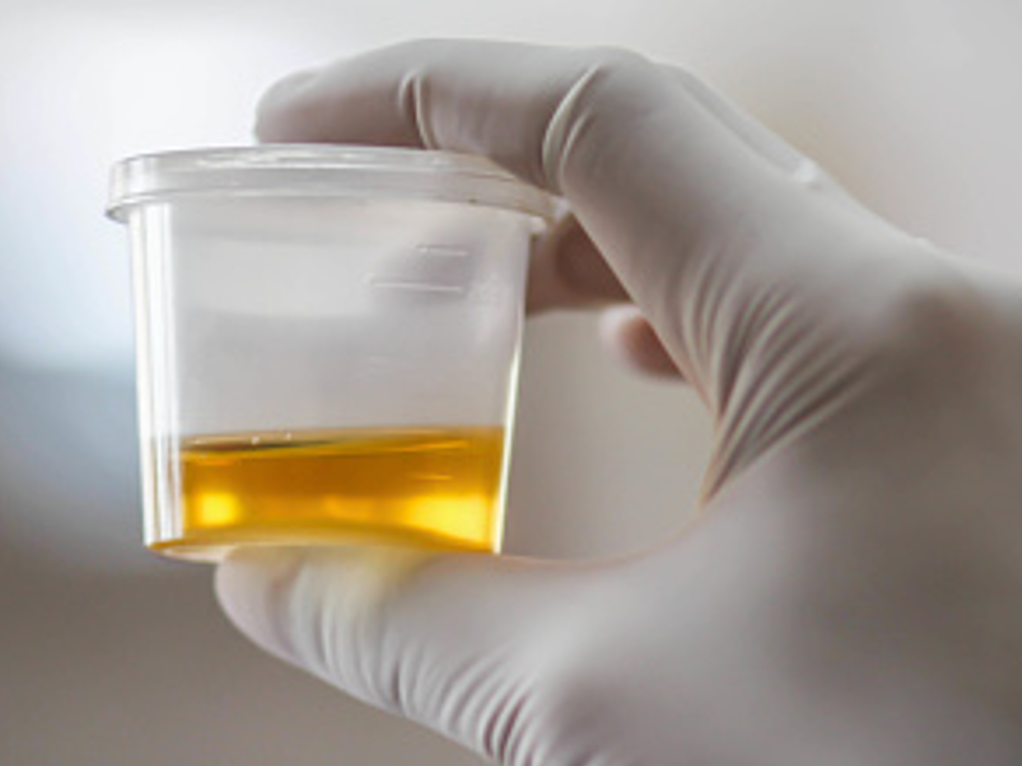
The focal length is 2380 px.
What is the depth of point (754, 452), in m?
0.366
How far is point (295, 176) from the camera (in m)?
0.356
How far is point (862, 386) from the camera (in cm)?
35.4
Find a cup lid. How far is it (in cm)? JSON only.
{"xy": [323, 176], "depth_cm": 35.6}
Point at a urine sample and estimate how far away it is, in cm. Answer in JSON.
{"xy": [327, 344], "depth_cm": 35.6}
